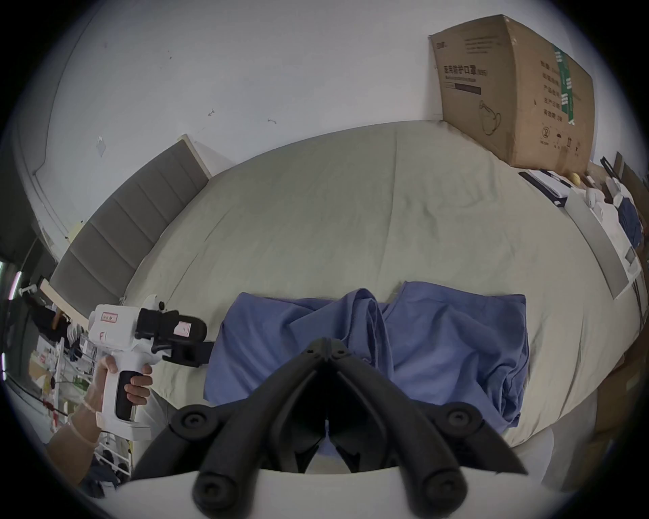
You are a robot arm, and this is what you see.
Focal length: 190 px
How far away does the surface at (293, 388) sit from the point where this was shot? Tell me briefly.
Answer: Around 0.062 meters.
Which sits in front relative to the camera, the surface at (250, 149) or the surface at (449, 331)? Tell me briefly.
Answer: The surface at (449, 331) is closest.
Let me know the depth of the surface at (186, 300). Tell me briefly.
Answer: 0.353 meters or so.
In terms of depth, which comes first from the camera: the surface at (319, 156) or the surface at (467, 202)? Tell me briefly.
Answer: The surface at (467, 202) is nearer.
